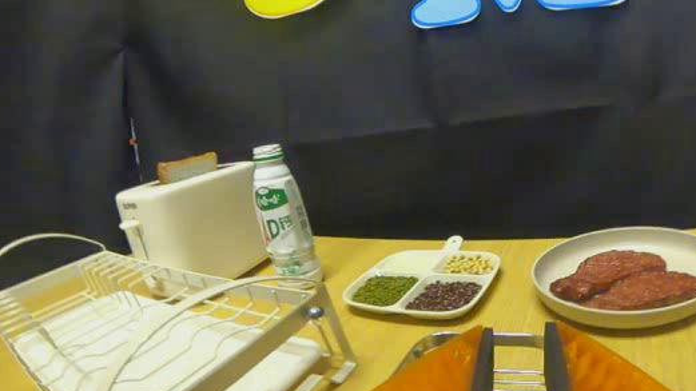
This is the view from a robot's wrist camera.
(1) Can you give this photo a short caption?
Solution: A wooden table holds a dish rack, a toaster, a bottle, a divided plate of beans and a bowl of meat.
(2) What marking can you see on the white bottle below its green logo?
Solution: A large green letter D
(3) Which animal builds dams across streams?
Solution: The beaver
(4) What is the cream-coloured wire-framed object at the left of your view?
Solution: A dish drying rack
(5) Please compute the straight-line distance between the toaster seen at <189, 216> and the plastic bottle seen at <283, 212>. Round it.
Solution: That's roughly 13 cm.
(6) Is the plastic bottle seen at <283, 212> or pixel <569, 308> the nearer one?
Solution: Pixel <569, 308>, it seems.
